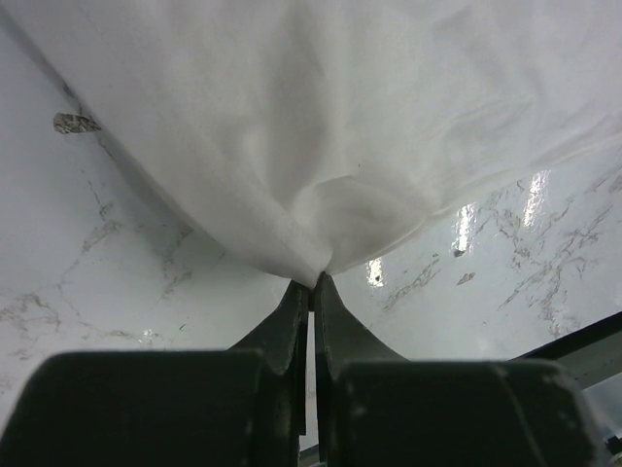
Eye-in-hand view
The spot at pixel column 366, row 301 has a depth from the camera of 0.192 meters.
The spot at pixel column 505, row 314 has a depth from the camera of 0.254 meters.
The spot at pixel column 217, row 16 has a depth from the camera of 0.094 meters.
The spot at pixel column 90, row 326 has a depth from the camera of 0.146 meters.
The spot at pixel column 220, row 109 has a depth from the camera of 0.108 meters.
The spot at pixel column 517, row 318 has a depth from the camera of 0.263 meters.
